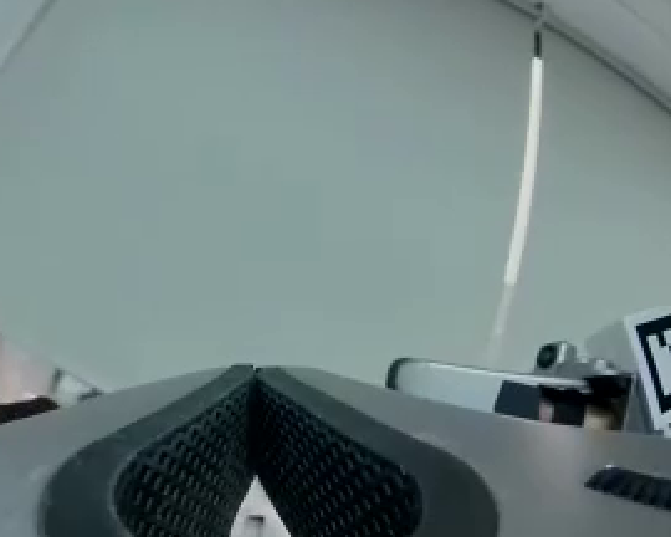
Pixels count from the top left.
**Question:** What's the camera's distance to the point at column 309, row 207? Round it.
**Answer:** roughly 38 in

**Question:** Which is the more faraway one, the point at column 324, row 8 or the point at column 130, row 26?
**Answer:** the point at column 324, row 8

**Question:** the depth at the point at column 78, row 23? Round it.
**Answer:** roughly 32 in

